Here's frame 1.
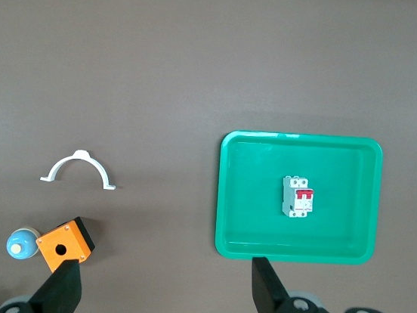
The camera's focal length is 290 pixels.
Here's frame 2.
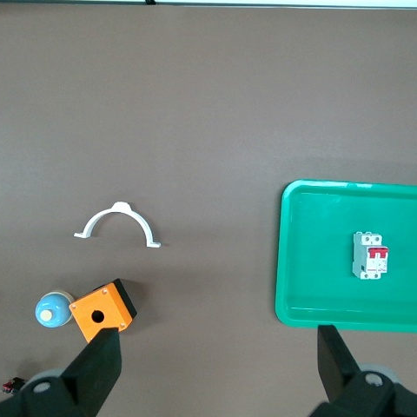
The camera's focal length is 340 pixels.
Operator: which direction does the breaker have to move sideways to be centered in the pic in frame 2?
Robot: left
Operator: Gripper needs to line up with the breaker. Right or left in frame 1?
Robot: right
